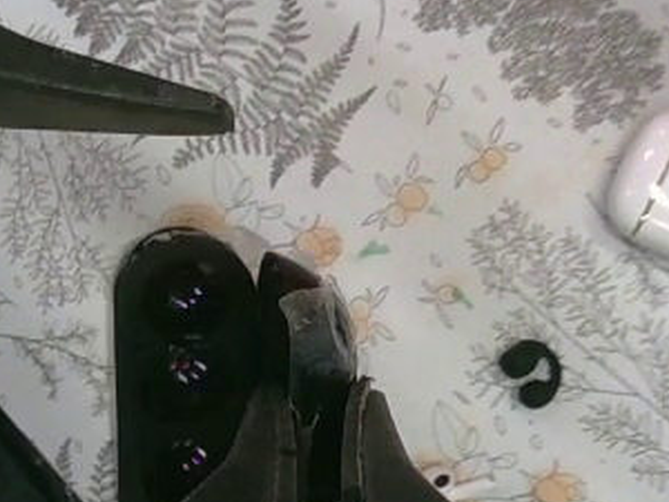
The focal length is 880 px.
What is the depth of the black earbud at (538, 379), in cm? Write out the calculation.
True size ≈ 2.6 cm
Edge pixels: (517, 344), (551, 400)
Size in pixels = sqrt((551 - 517)^2 + (400 - 344)^2) = 66 px
Distance from the camera = focal length * true size / size in pixels = 880 * 2.6 / 66 = 34.7 cm
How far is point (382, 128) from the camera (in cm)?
36.9
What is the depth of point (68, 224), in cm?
39.4
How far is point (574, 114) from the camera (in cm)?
35.4
